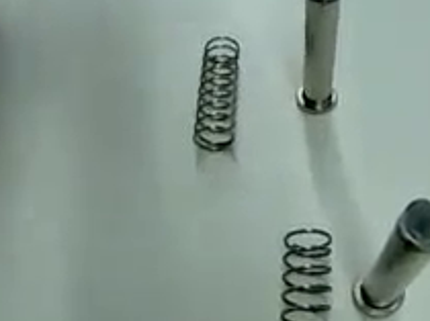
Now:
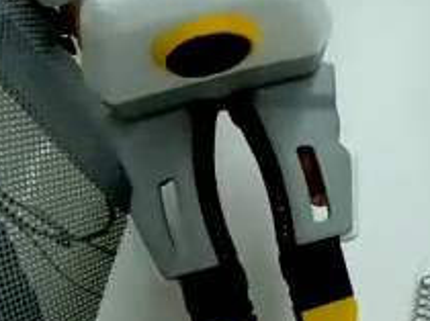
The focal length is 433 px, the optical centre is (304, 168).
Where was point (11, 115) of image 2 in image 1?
out of view
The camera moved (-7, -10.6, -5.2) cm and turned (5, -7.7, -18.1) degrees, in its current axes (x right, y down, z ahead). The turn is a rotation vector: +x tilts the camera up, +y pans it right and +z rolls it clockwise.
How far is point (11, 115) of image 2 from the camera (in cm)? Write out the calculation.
Same point in image 1: out of view, so can't triangulate
Depth by eye ≈ 20.3 cm
